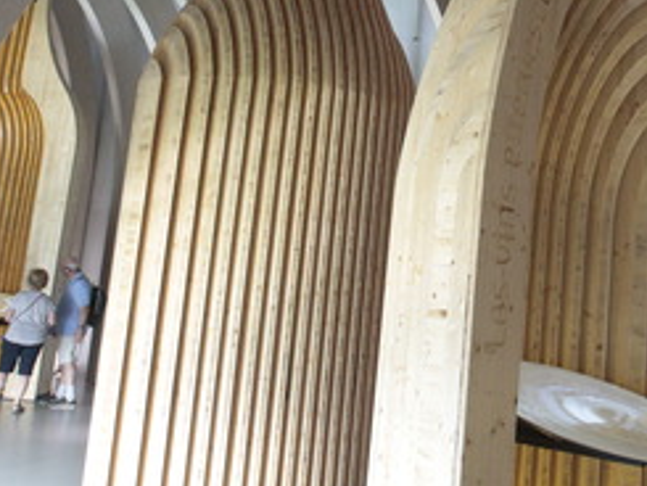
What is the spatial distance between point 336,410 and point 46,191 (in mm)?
7845

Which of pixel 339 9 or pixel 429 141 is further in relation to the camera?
pixel 339 9

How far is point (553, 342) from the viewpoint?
6.13 meters

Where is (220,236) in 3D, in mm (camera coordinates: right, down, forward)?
(-618, -60, 7031)

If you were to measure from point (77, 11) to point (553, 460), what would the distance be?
10727mm

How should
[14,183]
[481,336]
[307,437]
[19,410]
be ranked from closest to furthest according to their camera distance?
[481,336]
[307,437]
[19,410]
[14,183]

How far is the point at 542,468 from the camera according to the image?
20.4ft

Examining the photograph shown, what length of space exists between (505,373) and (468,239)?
61 cm

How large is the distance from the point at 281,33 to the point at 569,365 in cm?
299

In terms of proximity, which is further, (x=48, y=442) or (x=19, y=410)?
(x=19, y=410)

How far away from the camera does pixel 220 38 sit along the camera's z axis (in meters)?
7.17

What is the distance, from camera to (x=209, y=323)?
23.0 feet

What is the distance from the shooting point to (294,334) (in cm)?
705

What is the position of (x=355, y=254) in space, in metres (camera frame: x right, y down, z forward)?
(0.24, 0.07, 7.21)

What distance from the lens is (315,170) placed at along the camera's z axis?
23.3ft

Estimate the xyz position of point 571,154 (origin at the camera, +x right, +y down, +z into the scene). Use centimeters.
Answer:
(149, -53, 611)

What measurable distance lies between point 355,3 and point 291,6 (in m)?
0.51

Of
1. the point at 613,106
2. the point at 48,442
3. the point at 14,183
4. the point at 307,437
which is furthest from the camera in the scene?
the point at 14,183

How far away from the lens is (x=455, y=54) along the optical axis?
4837mm

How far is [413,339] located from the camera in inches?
185

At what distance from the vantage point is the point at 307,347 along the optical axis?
707cm

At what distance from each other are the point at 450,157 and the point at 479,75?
1.29ft

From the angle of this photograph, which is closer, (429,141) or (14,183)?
(429,141)
